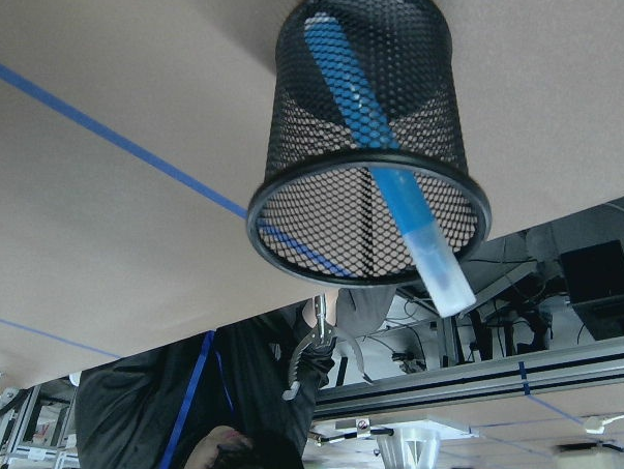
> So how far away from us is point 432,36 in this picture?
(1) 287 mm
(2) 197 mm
2
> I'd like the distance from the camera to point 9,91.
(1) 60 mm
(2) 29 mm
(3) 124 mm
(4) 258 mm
4
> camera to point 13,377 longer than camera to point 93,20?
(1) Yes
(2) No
1
